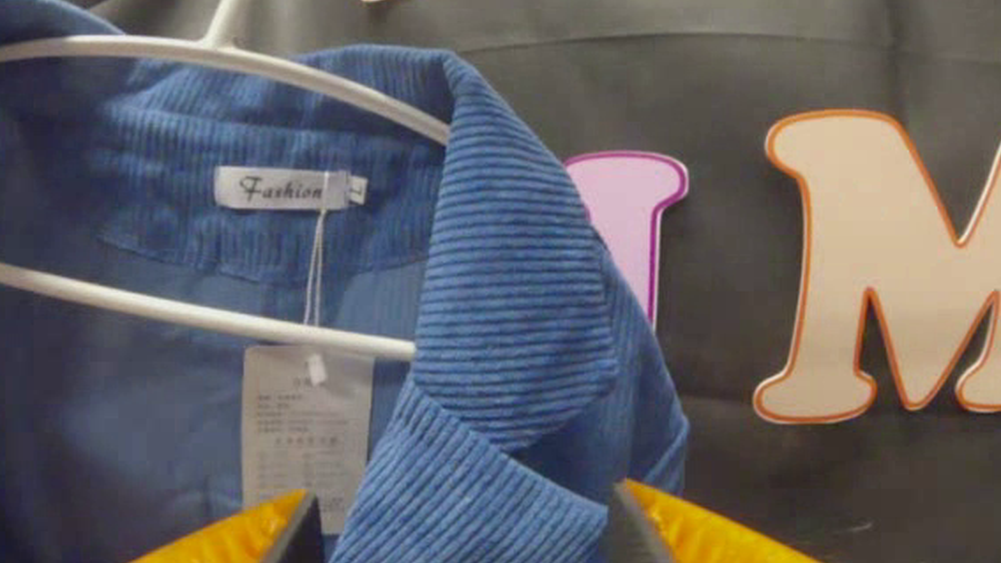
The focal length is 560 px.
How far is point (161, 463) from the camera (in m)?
0.176
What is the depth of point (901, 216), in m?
0.379
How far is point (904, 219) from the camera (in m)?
0.378
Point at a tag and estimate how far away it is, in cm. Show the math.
Location: (249, 189)
Endpoints: (215, 187), (364, 191)
Span in the image = √((364 - 215)² + (191 - 187)²) = 149 px
True span ≈ 5.5 cm
Depth = focal length × true span / span in the image = 560 × 5.5 / 149 = 20.7 cm
